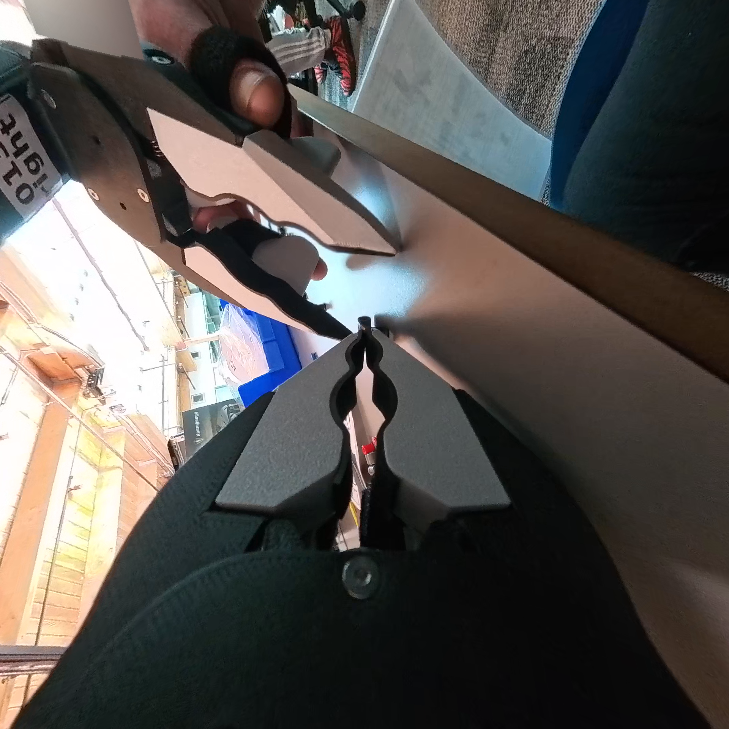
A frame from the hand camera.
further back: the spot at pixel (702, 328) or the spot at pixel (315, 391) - The spot at pixel (315, 391)
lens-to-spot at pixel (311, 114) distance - 183 mm
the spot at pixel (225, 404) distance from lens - 755 mm
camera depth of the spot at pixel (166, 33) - 120 mm
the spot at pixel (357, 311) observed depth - 191 mm
